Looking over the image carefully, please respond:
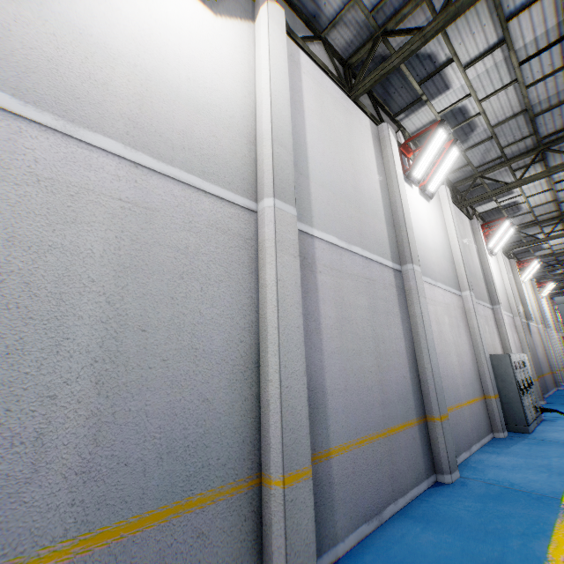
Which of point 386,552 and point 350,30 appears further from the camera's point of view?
point 350,30

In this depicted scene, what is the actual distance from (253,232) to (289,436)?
2312 millimetres

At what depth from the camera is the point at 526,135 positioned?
9430 millimetres

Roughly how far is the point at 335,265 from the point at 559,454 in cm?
688

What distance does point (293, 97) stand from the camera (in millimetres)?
4883

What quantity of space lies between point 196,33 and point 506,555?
7.22 metres

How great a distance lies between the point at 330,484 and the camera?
3.38 meters

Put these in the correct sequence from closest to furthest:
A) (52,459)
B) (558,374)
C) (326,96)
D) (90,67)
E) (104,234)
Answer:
(52,459) → (104,234) → (90,67) → (326,96) → (558,374)

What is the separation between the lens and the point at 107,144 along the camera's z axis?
2539 millimetres

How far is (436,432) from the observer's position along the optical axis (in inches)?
206

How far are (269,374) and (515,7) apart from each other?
29.5 feet

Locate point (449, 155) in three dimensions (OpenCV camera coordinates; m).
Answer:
(4.83, -3.64, 8.11)

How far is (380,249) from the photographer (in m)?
5.77

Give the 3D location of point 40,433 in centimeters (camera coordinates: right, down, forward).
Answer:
(-156, 97, 181)

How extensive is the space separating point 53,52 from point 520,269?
86.3 feet

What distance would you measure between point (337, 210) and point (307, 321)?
7.40 feet

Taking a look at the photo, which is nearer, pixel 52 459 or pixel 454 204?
pixel 52 459

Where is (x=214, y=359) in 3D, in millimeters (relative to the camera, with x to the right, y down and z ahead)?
(-656, 751, 2746)

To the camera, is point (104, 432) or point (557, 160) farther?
point (557, 160)

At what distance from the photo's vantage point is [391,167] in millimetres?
6883

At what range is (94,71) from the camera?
2.62 m

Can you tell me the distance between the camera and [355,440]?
386cm

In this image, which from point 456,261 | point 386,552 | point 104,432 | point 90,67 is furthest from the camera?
point 456,261
